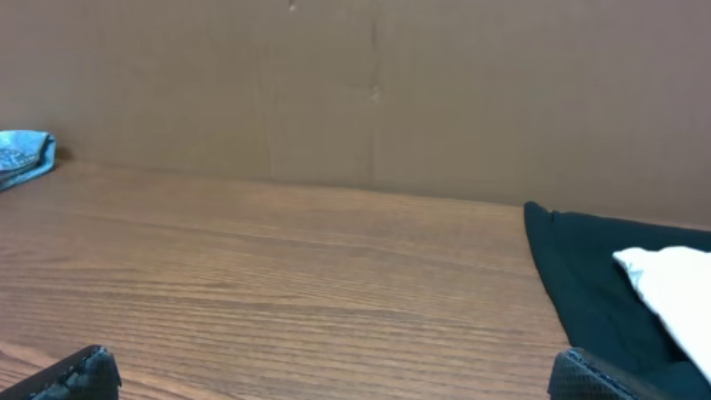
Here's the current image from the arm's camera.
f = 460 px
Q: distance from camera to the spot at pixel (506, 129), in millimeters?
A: About 581 millimeters.
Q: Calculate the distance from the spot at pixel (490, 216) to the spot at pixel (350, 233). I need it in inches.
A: About 7.1 inches.
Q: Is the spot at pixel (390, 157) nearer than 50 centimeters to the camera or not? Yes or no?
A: No.
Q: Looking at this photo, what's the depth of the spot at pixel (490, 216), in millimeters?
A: About 585 millimeters.
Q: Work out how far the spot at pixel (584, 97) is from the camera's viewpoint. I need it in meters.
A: About 0.549 meters.
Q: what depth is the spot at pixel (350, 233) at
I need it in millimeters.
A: About 538 millimeters.
